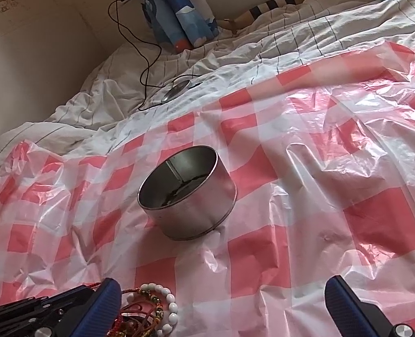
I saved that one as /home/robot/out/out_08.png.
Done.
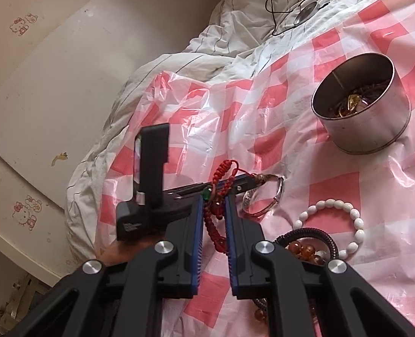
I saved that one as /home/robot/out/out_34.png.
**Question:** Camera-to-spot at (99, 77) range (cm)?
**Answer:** Roughly 75.0 cm.

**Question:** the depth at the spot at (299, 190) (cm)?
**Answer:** Roughly 23.0 cm.

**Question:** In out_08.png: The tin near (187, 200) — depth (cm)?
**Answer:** Roughly 22.4 cm.

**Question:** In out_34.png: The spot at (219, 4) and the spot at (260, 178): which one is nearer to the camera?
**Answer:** The spot at (260, 178).

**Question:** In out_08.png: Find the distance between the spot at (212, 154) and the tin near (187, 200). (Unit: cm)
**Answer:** Roughly 6.9 cm.

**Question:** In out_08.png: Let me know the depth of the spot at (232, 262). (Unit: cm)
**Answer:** Roughly 19.8 cm.

